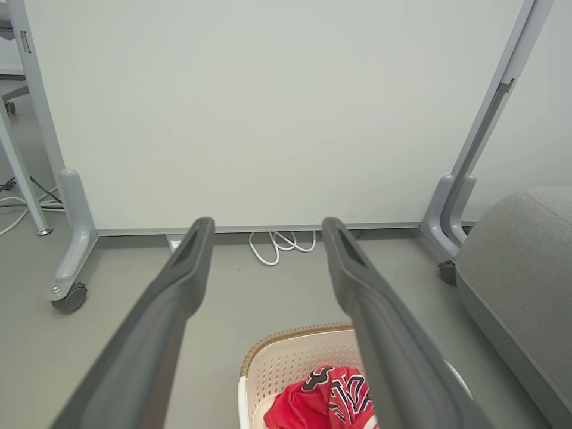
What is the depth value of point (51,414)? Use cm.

I'd estimate 44.3 cm.

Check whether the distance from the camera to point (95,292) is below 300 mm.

no

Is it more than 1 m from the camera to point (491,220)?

no

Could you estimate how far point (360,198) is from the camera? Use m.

Depth: 0.798 m.

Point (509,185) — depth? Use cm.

The depth is 87.8 cm.

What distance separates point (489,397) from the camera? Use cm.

Its depth is about 55.9 cm.

